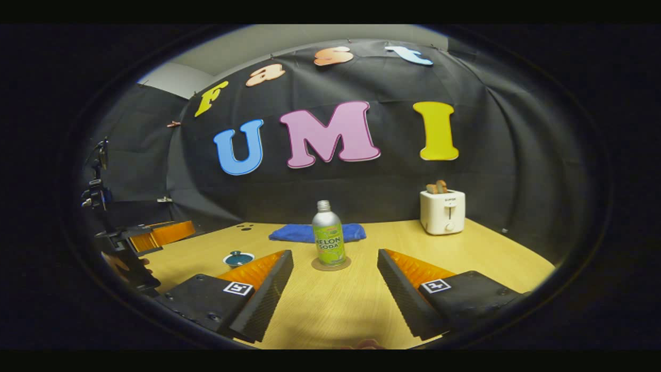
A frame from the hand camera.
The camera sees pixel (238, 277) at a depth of 8 cm.
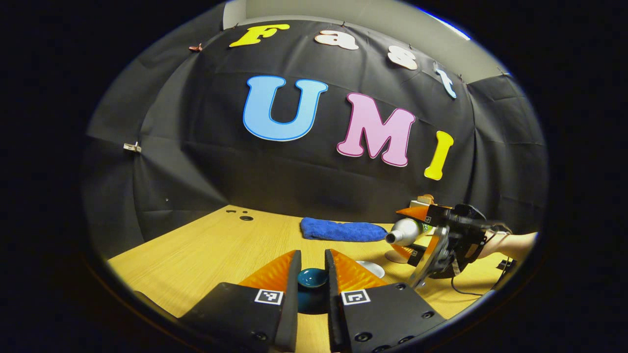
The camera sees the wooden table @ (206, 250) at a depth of 27 cm.
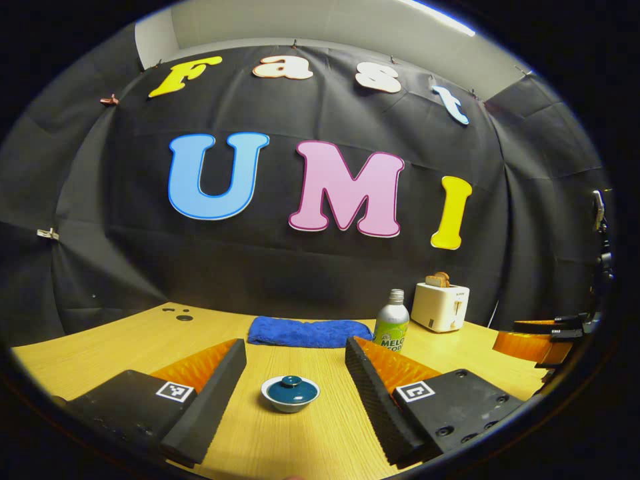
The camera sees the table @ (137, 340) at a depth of 29 cm.
